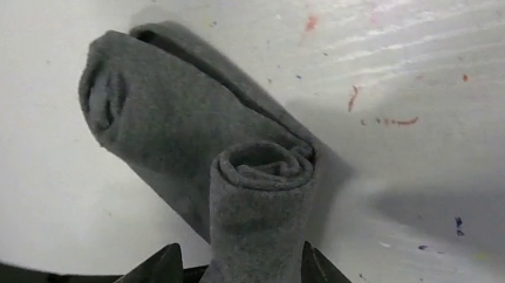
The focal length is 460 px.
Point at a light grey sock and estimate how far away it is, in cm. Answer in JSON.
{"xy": [227, 157], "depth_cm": 15.5}
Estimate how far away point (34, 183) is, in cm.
36.5
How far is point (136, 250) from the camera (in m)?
0.30
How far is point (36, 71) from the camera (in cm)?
28.3
